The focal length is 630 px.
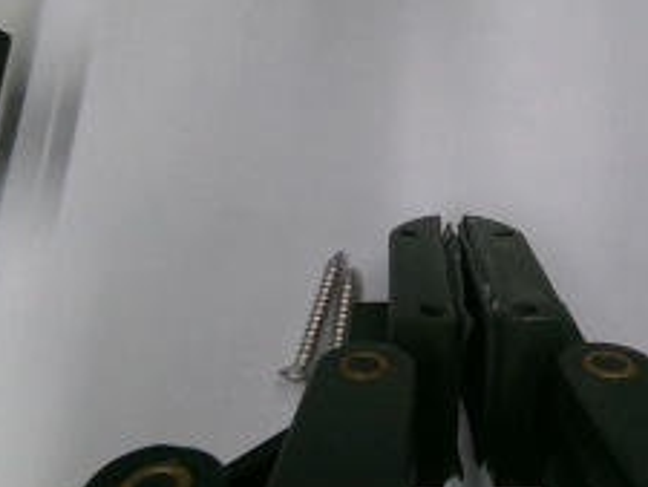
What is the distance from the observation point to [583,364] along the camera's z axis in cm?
6.9

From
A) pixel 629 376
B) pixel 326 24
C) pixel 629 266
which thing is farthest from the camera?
pixel 326 24

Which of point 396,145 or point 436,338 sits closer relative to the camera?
point 436,338

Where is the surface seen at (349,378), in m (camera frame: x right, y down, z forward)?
(0.003, 0.015, 0.070)

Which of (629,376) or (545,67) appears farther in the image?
(545,67)

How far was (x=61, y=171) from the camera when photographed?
13.0 centimetres

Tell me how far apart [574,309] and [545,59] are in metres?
0.050

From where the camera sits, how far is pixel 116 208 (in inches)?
4.95

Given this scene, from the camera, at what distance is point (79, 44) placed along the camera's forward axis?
0.451 ft

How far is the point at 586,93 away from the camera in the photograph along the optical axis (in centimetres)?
11.7

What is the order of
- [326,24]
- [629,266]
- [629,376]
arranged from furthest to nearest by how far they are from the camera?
[326,24], [629,266], [629,376]

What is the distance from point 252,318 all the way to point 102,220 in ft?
0.117

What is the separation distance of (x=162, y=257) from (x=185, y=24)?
5.0cm

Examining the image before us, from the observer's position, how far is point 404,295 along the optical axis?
8.4cm

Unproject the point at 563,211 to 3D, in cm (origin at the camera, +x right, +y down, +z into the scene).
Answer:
(4.4, -0.6, 11.1)

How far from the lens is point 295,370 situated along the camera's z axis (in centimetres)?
11.1

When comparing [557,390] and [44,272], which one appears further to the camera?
[44,272]

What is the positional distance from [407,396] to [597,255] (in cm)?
6.0

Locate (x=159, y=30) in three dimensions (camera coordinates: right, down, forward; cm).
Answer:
(-3.3, -4.4, 13.6)

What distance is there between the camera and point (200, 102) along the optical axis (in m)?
0.129

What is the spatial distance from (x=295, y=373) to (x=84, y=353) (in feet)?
0.128

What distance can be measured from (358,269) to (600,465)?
6.3 centimetres

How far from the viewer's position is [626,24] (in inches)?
4.70
